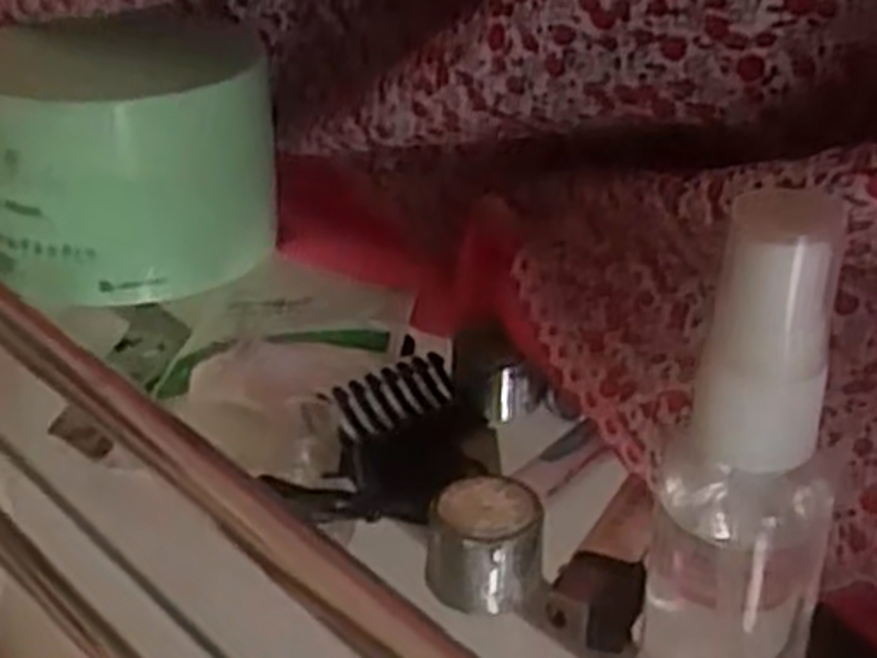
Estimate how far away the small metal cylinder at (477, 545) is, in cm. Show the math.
Edges: (484, 476), (484, 614)
True size ≈ 2.8 cm
Apparent size = 614 - 476 = 138 px
Focal length ≈ 1210 px
Distance from the camera = focal length · true size / apparent size = 1210 · 2.8 / 138 = 24.6 cm
